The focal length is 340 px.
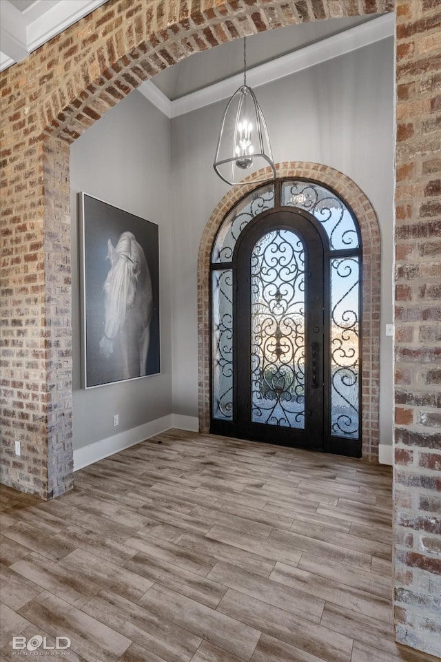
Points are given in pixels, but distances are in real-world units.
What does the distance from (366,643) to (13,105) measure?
4.09 metres

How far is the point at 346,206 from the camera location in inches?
136

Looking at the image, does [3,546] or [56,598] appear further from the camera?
[3,546]

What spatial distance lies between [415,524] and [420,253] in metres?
1.12

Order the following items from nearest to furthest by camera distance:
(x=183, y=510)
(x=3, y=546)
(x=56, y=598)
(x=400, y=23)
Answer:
(x=400, y=23) → (x=56, y=598) → (x=3, y=546) → (x=183, y=510)

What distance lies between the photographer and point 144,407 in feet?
13.2

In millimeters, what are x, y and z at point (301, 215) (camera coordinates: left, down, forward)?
(-863, -1226, 3646)

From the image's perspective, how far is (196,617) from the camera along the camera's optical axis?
5.19ft

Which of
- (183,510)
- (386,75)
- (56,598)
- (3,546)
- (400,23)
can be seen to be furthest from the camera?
(386,75)

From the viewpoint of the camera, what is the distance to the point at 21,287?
273 centimetres

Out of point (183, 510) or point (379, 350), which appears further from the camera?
point (379, 350)

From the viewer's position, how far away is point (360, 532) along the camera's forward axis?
2230mm

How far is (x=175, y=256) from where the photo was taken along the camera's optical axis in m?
4.46

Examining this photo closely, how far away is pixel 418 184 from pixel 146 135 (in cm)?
357

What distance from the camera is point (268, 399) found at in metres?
3.87

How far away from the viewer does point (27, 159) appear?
2.66 m

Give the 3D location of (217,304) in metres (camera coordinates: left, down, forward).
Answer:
(0.04, -0.33, 4.20)

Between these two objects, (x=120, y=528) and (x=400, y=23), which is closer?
(x=400, y=23)

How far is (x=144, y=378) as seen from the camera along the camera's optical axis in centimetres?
403

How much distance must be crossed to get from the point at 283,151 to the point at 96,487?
3775 mm

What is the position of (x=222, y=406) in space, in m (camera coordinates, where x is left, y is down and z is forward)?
(-0.03, 0.93, 4.18)

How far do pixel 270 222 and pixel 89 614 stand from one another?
3.56m

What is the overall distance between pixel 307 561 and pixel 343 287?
2.45 m
